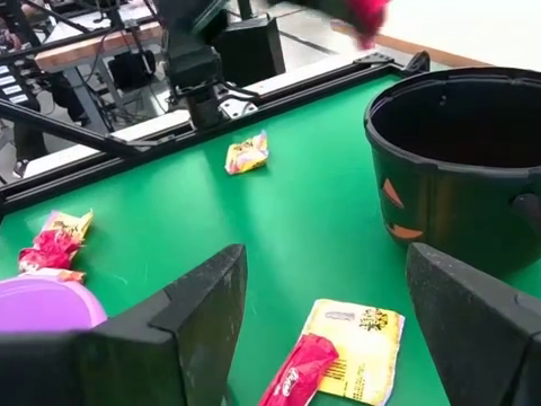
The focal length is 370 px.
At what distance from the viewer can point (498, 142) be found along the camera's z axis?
35.0cm

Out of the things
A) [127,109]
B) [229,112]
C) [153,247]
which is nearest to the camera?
[153,247]

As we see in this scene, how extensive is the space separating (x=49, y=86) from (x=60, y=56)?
221 mm

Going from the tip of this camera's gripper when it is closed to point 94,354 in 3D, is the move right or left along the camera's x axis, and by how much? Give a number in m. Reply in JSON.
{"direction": "left", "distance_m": 0.036}

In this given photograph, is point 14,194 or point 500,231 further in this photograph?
point 14,194

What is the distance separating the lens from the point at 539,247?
26.2 centimetres

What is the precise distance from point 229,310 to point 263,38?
103.45 inches

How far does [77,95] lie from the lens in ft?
5.94

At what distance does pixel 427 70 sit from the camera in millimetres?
662

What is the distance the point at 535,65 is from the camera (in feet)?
1.78

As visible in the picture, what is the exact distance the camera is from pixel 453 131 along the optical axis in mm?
365

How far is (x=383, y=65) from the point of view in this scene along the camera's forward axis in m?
0.69

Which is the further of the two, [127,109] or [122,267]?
[127,109]

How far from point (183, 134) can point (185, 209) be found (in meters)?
0.20

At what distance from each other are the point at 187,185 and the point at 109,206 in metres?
0.12

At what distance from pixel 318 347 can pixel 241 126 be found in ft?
1.49

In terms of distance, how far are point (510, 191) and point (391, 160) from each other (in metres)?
0.08

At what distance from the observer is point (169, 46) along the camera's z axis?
54.7 cm

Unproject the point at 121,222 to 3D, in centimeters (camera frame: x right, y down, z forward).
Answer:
(-19.9, 2.6, 50.3)

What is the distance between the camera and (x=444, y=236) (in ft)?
0.89

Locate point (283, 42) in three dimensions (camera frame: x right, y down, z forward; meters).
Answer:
(0.140, -1.663, 3.762)

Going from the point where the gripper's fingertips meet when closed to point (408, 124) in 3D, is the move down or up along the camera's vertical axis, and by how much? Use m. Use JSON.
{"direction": "up", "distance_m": 0.097}

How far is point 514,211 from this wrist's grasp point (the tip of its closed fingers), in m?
0.19

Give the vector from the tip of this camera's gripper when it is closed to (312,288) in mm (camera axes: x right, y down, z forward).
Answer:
(23, 63, 238)

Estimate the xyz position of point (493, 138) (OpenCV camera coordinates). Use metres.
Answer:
(0.224, -0.065, 0.352)

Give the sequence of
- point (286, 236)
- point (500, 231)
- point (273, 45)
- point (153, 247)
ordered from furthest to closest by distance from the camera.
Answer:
point (273, 45) → point (153, 247) → point (286, 236) → point (500, 231)

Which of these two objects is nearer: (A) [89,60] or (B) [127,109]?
(A) [89,60]
